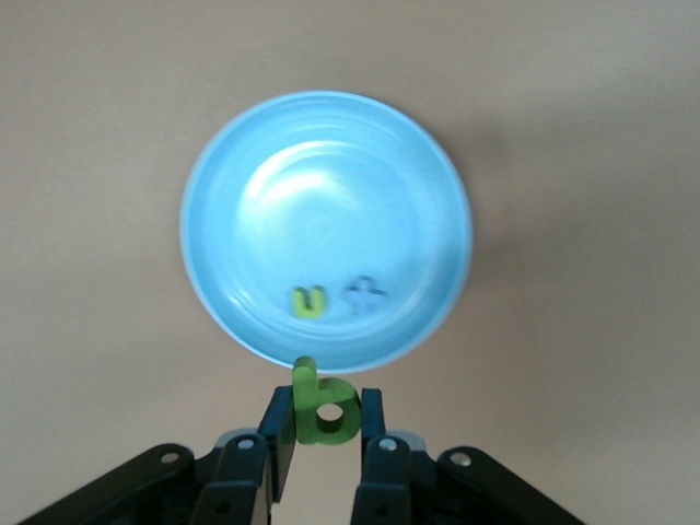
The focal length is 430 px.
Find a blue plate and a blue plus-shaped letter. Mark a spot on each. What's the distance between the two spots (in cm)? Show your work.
Blue plate: at (326, 224), depth ≈ 31.2 cm
Blue plus-shaped letter: at (363, 295), depth ≈ 32.1 cm
Difference across the image ≈ 6.0 cm
Depth difference = 32.1 - 31.2 = 0.9 cm
Total distance = √(difference across the image² + depth difference²) = √(6.0² + 0.9²) = 6.1 cm
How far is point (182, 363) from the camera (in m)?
0.356
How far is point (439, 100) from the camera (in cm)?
29.0
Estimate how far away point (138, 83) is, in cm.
29.7
